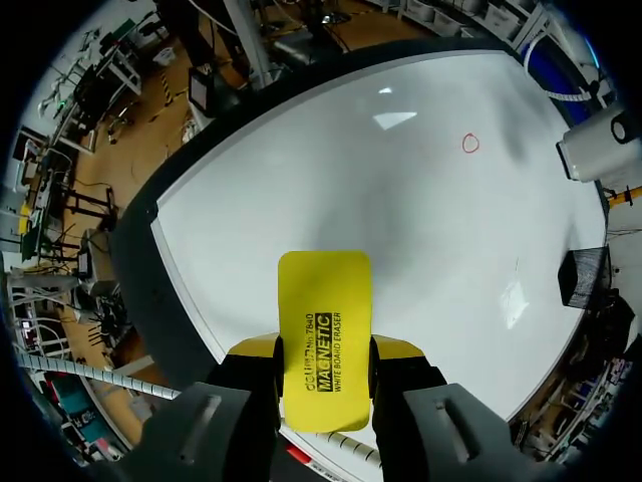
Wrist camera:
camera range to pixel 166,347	19.4 cm
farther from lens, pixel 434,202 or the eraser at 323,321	pixel 434,202
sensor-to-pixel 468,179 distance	18.9 cm
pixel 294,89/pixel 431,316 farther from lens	pixel 294,89
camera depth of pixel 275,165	19.9 cm
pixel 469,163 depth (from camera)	19.1 cm
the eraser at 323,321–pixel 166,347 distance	25.3 cm
